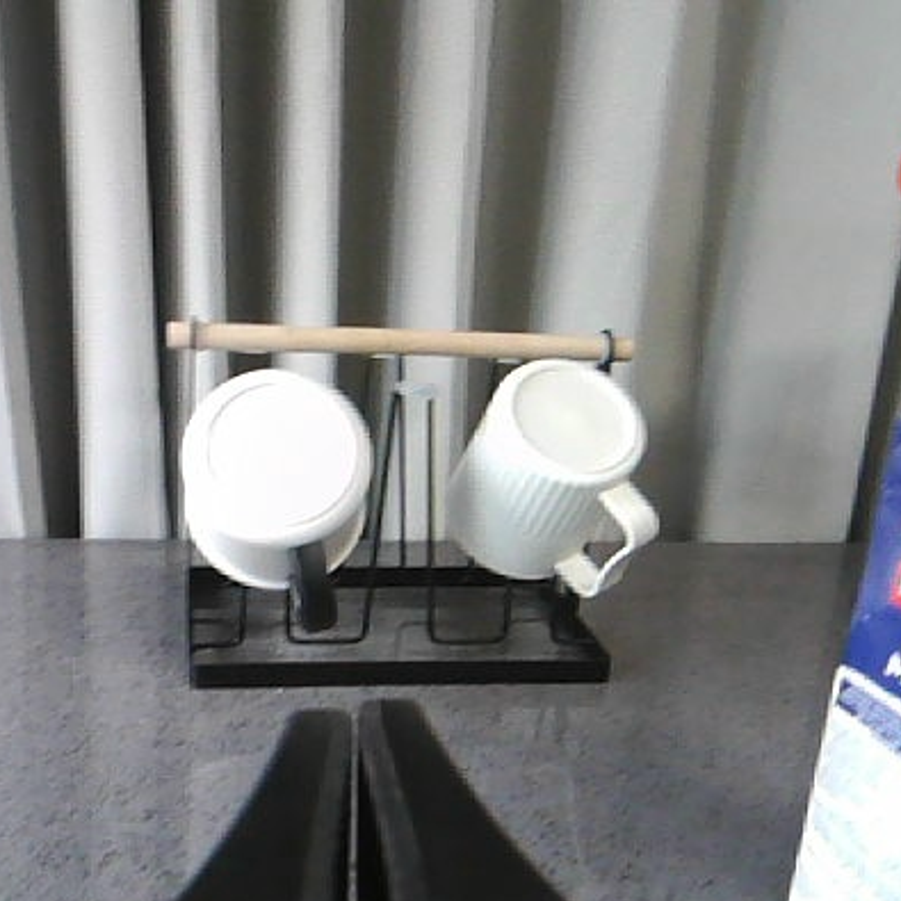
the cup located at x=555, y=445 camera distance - 526 mm
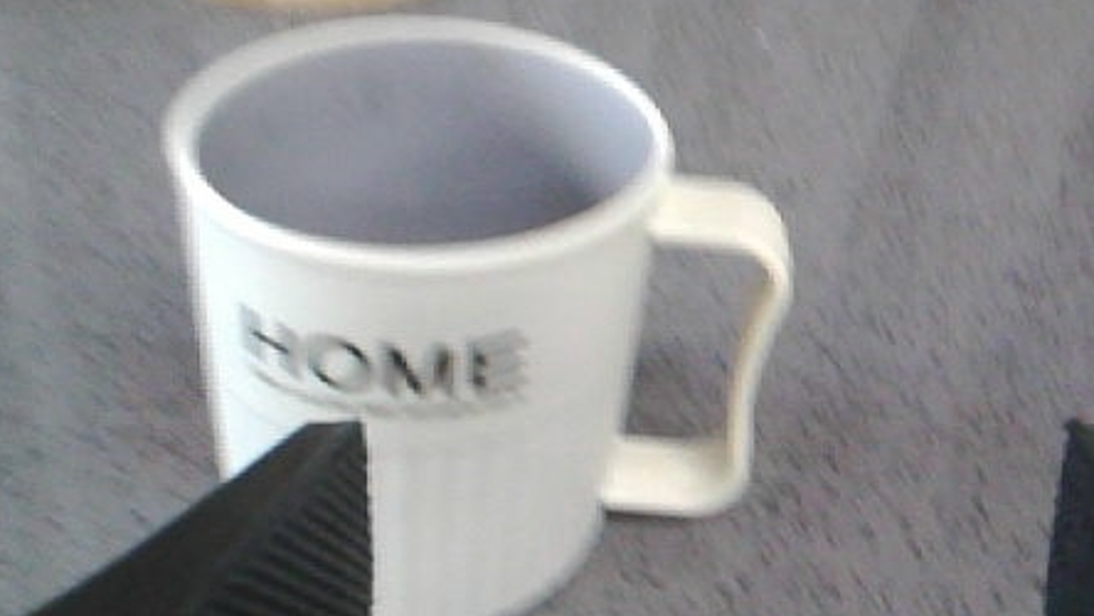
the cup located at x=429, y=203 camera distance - 264 mm
